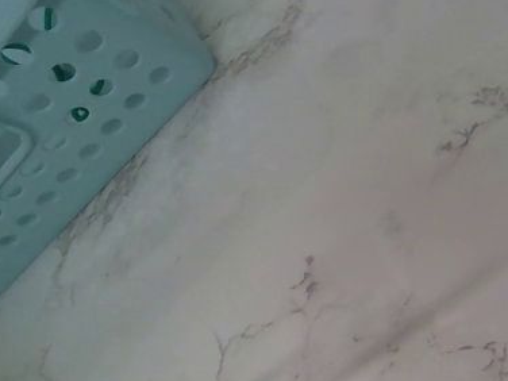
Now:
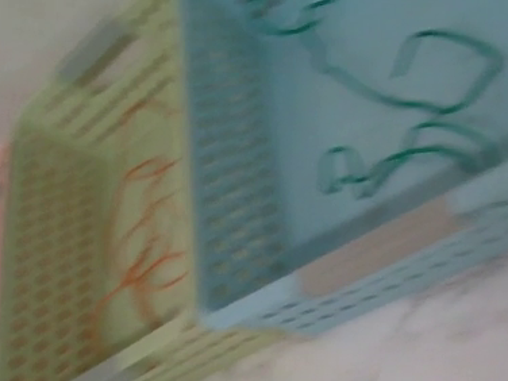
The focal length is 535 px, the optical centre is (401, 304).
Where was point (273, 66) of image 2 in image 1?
out of view
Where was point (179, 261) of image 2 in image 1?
out of view
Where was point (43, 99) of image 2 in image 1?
out of view
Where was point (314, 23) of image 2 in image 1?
out of view
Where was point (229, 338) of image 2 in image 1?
out of view
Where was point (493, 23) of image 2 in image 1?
out of view
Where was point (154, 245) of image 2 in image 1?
out of view
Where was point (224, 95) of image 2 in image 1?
out of view
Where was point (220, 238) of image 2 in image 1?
out of view
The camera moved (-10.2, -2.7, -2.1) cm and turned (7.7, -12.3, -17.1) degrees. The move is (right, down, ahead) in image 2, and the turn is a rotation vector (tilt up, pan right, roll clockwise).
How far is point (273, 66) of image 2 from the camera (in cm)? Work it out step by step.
In image 1: out of view, so can't triangulate
Estimated depth ~ 41.7 cm
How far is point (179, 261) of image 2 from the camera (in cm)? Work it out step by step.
In image 1: out of view, so can't triangulate
Estimated depth ~ 41.6 cm
